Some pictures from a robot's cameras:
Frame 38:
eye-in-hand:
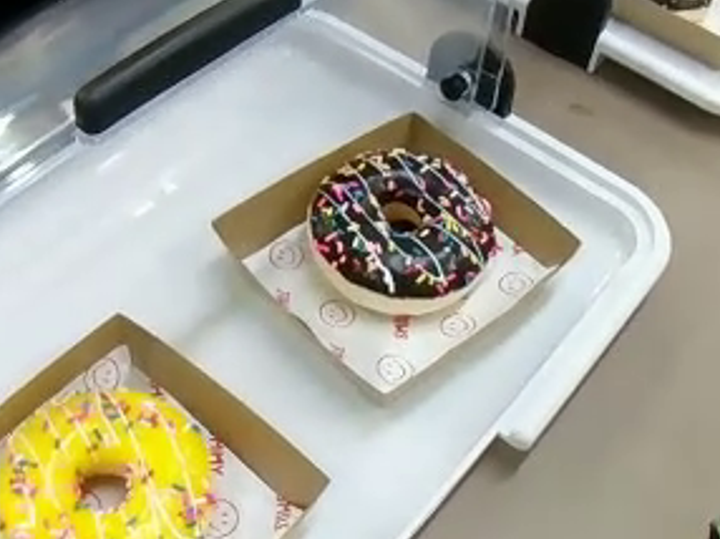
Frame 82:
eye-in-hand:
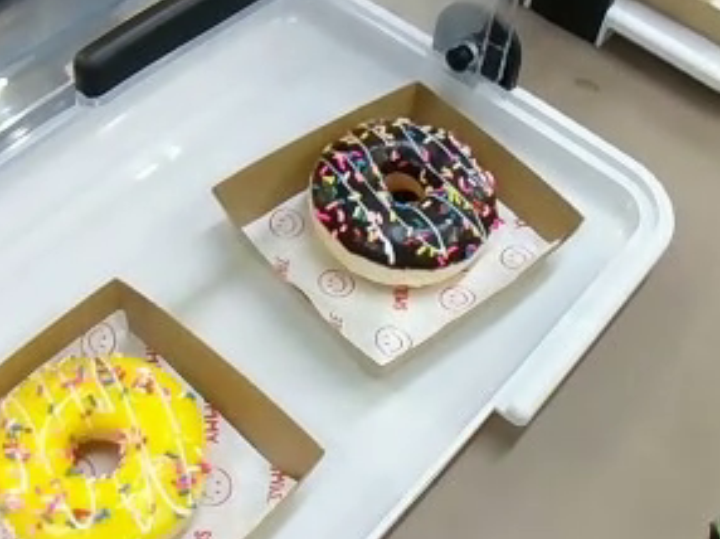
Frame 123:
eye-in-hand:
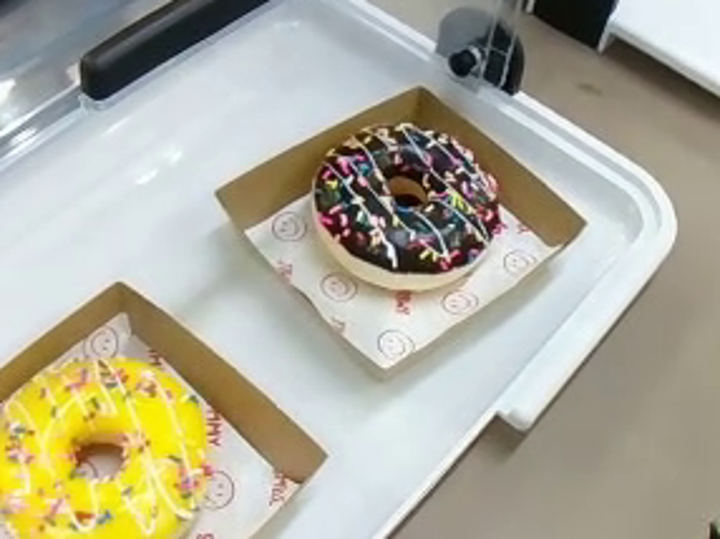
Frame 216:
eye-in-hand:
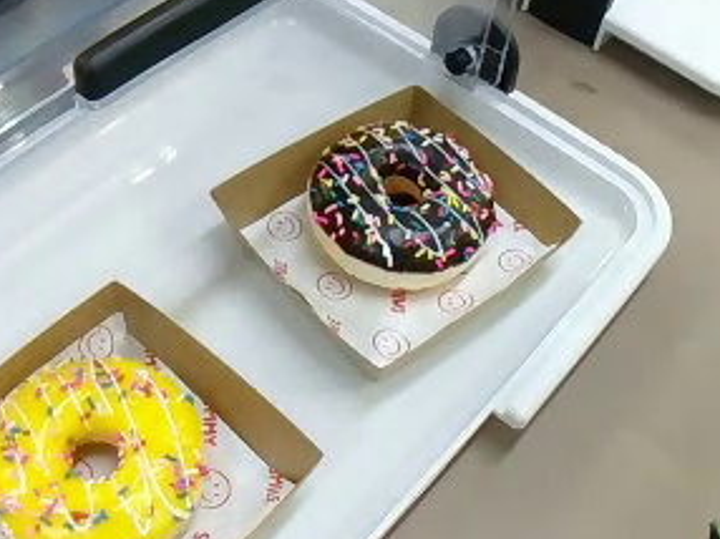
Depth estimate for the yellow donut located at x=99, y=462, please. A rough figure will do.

38 cm

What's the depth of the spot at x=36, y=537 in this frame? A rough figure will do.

34 cm

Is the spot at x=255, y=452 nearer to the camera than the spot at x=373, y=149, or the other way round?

the spot at x=255, y=452

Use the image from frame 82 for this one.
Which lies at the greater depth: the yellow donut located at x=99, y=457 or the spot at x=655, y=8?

the spot at x=655, y=8

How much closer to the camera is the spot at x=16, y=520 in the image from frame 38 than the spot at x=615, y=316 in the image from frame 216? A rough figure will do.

12 cm

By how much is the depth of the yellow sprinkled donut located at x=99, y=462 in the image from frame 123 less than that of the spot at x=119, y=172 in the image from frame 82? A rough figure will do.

12 cm

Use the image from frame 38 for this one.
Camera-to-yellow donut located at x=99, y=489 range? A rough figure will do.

38 cm

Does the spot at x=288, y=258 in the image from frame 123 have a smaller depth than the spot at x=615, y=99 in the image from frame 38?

yes

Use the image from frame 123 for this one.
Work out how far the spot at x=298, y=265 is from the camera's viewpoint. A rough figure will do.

45 cm

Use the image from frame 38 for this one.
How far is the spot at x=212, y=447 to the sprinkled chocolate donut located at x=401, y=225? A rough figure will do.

15 cm

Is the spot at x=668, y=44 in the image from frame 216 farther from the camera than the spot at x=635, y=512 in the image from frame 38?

yes

